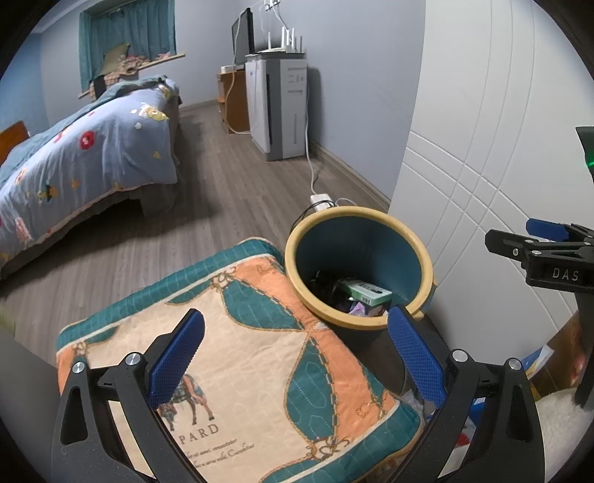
For this image, determine the depth of the quilted cushion near (237, 356). Answer: 11.1 inches.
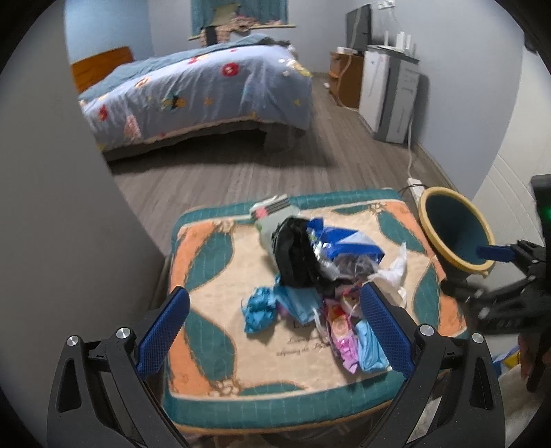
For this image, determine the depth of the power strip near (413, 183). Answer: 32.2 inches.
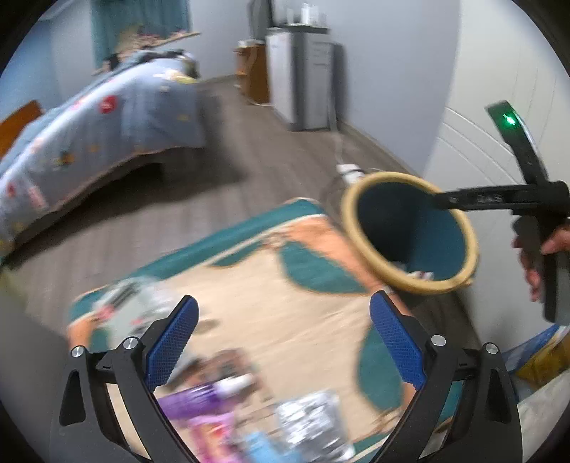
For this image, determine the depth of the patterned rug near (270, 306). Answer: 10.7 inches.
